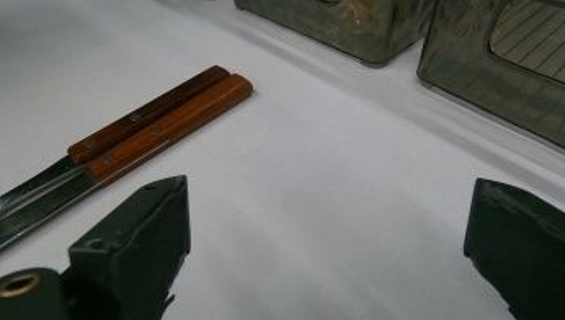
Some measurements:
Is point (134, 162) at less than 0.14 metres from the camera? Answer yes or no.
No
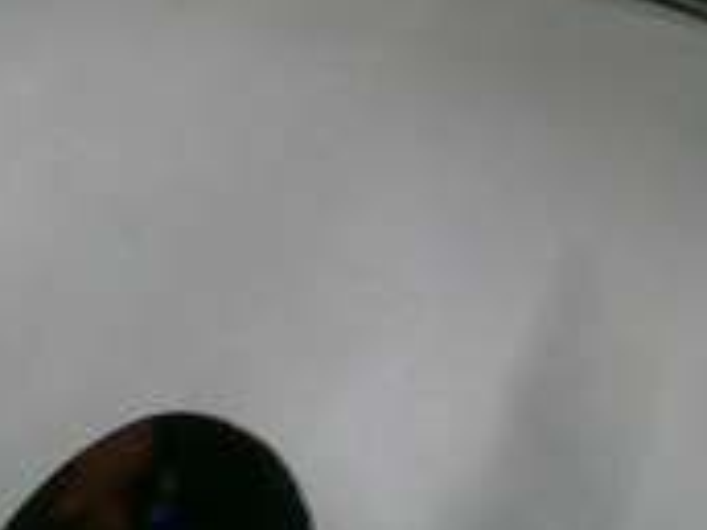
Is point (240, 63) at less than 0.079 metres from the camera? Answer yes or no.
No
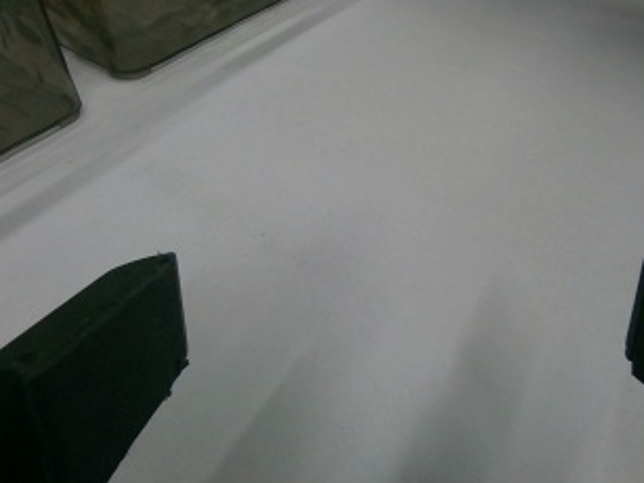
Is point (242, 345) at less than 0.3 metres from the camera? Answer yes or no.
Yes
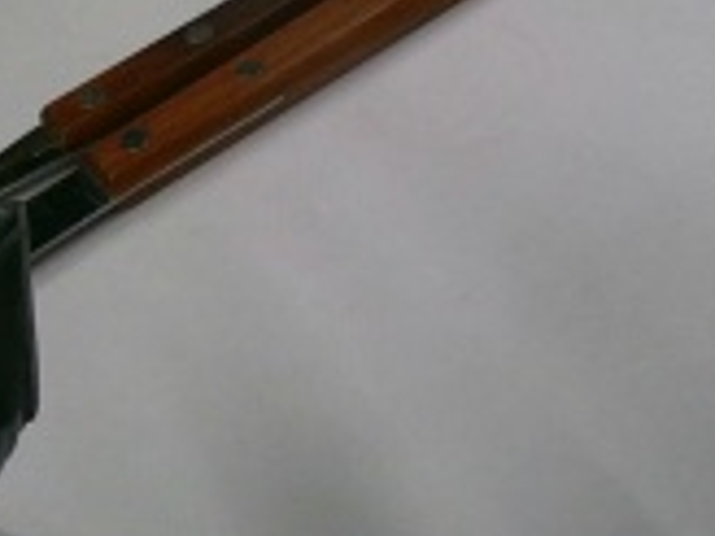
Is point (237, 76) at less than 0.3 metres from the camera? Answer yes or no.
Yes
